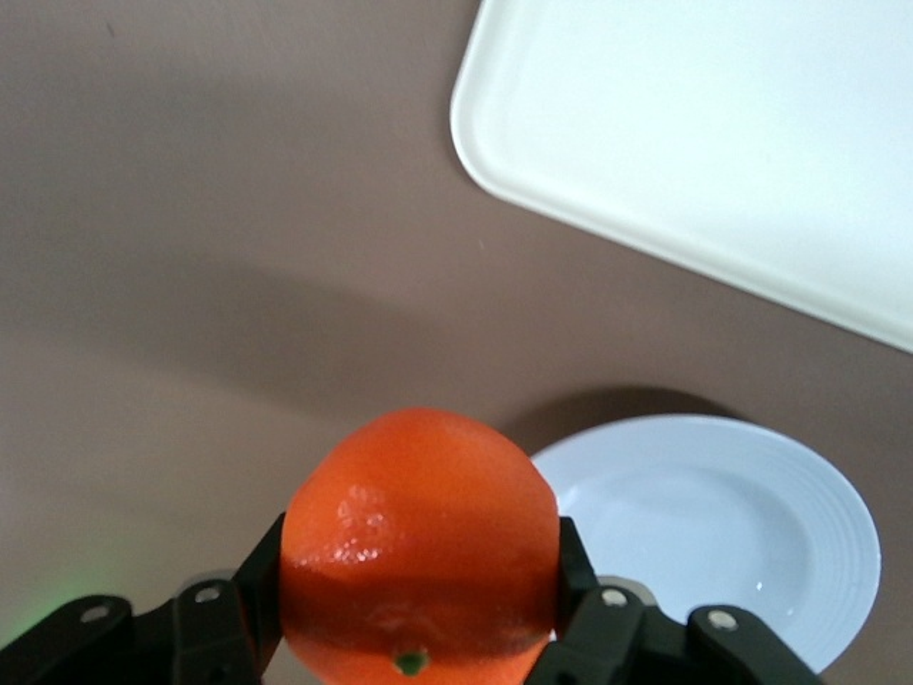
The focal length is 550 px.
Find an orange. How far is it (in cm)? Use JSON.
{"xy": [420, 557], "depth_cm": 11.5}
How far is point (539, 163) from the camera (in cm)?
24.4
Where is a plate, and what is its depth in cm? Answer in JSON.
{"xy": [711, 510], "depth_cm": 30.1}
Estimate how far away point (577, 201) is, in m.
0.249
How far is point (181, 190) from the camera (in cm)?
26.8
